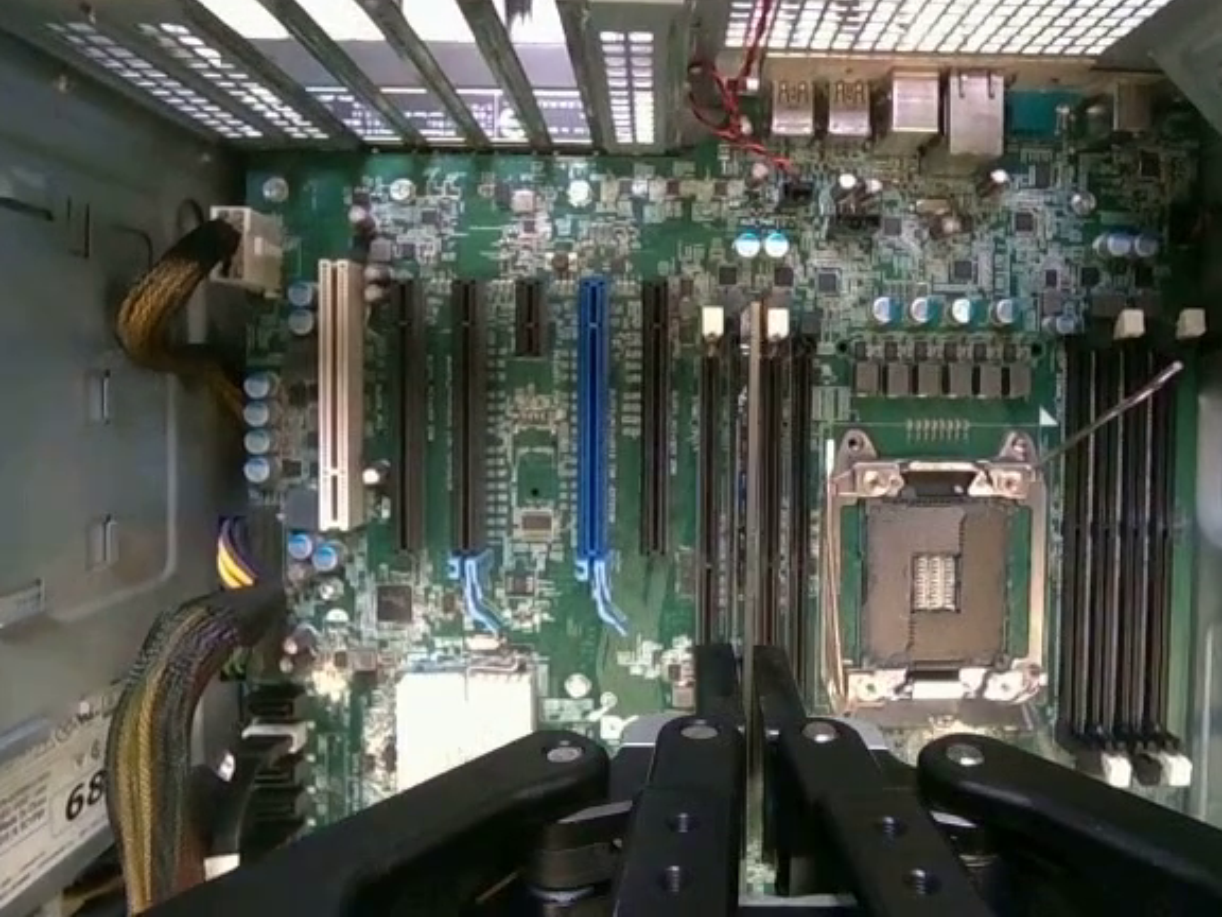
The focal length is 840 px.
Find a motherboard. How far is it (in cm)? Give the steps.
Pixel: (590, 417)
Endpoints: (246, 476), (1191, 434)
Size in pixels = √((1191 - 246)² + (476 - 434)²) = 946 px
Actual size ≈ 31.7 cm
Depth = focal length × actual size / size in pixels = 840 × 31.7 / 946 = 28.1 cm
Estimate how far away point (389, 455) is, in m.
0.275
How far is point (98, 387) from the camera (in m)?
0.216
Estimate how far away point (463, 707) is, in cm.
27.7
